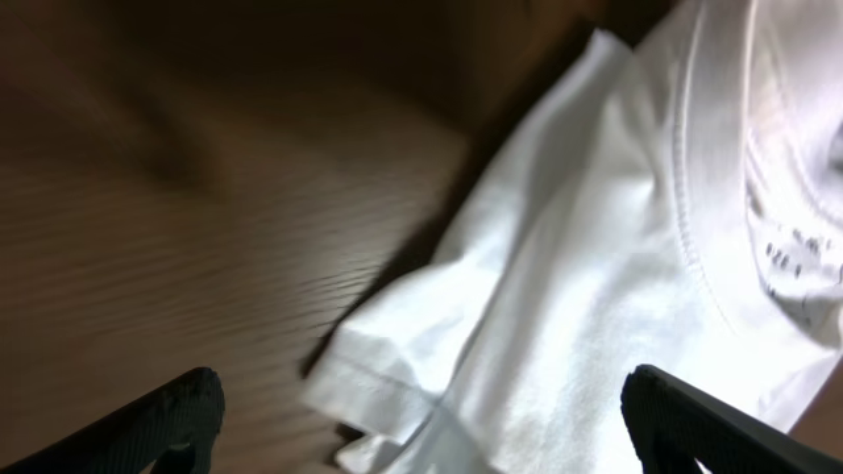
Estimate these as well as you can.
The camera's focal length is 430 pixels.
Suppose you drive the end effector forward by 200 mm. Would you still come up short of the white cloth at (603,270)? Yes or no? No
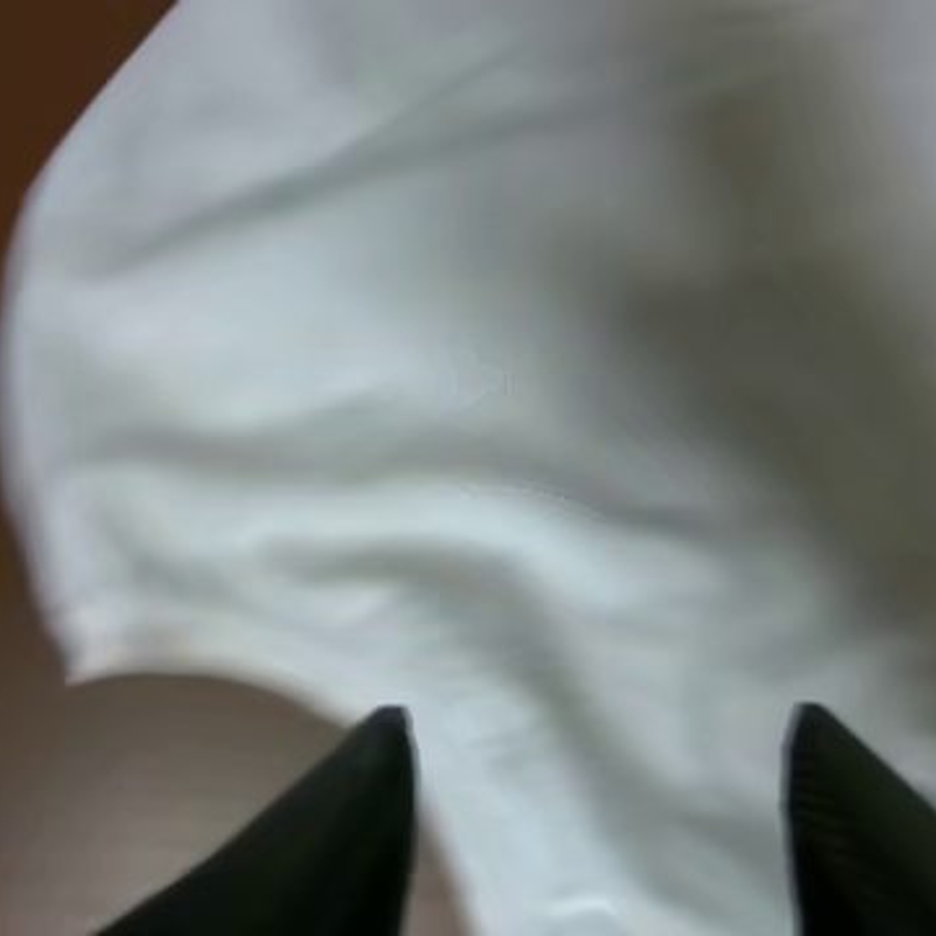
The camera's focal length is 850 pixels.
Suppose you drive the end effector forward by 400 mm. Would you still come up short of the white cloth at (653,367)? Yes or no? No
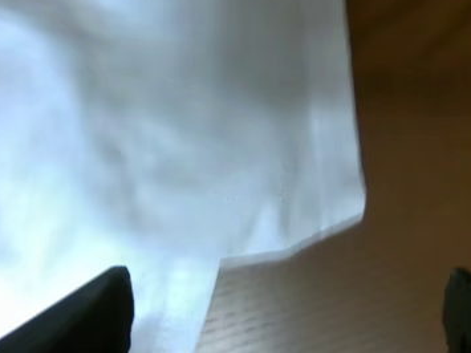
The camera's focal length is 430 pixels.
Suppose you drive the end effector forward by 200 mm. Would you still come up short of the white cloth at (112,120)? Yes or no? No
